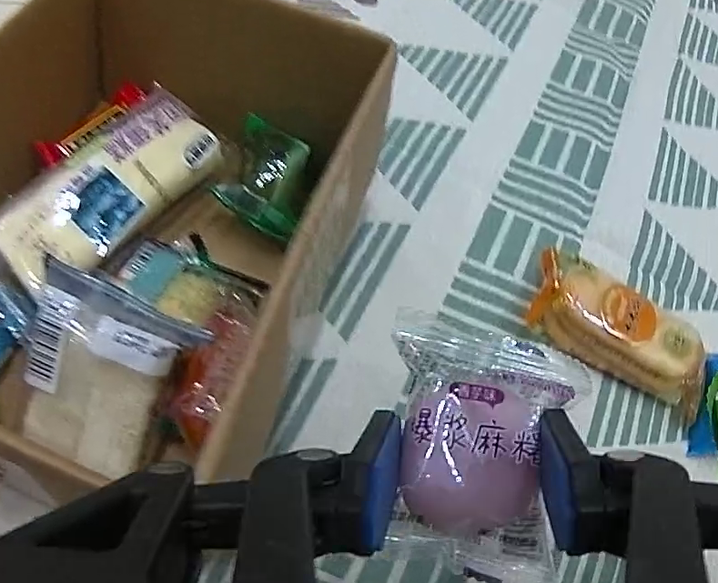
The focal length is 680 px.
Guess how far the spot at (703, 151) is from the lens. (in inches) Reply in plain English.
The range from the camera to the spot at (703, 151) is 15.6 inches.
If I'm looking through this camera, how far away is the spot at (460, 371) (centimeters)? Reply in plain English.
In camera coordinates, the spot at (460, 371) has a depth of 14.3 centimeters.
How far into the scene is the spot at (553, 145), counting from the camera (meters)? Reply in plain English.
Along the camera's viewing axis, the spot at (553, 145) is 0.377 meters out.
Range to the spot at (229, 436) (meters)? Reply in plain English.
The depth of the spot at (229, 436) is 0.170 meters.
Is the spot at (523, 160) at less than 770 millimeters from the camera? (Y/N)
Y.
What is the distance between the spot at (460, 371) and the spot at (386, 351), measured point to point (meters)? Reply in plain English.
The spot at (460, 371) and the spot at (386, 351) sit about 0.150 meters from each other.
